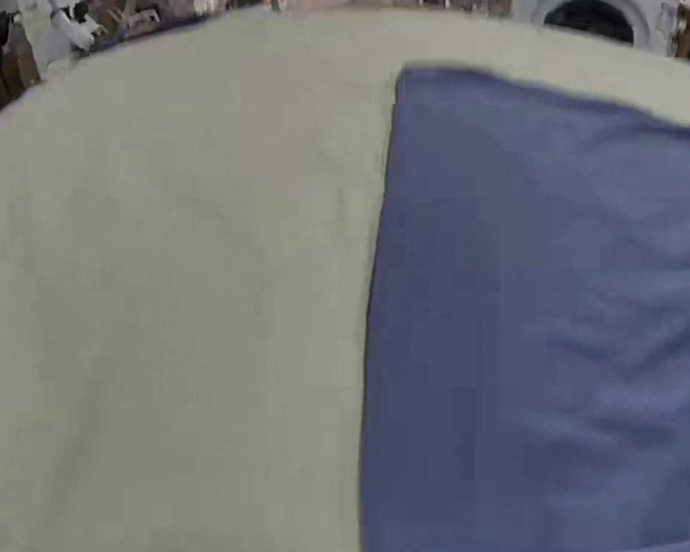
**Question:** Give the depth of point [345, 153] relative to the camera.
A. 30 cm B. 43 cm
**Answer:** A.

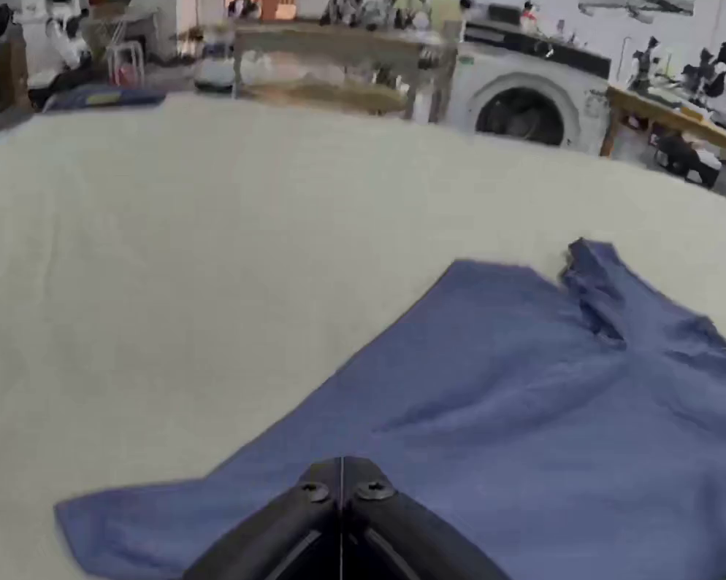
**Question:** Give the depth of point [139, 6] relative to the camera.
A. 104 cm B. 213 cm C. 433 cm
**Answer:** C.

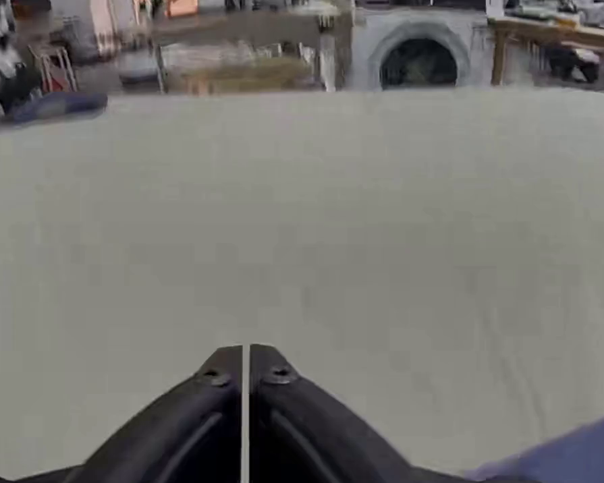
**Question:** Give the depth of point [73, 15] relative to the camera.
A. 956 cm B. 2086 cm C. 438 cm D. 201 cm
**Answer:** C.

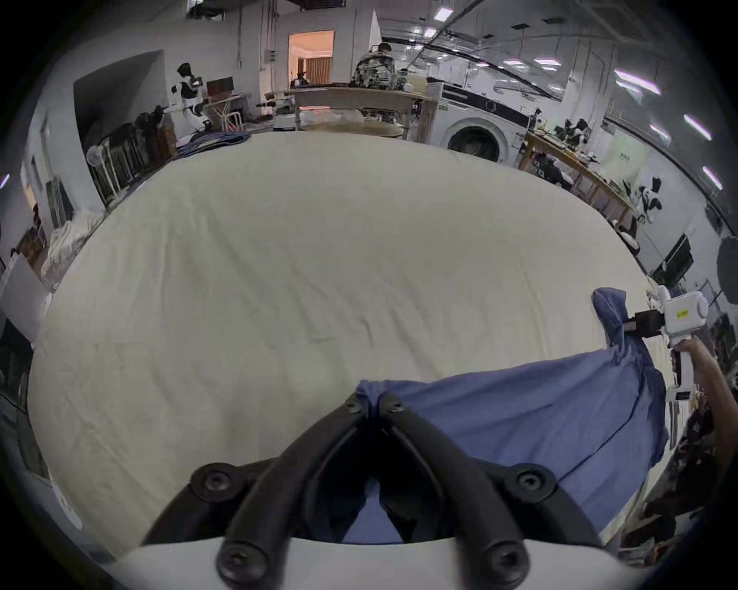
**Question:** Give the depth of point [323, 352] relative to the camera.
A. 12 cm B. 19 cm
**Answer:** B.

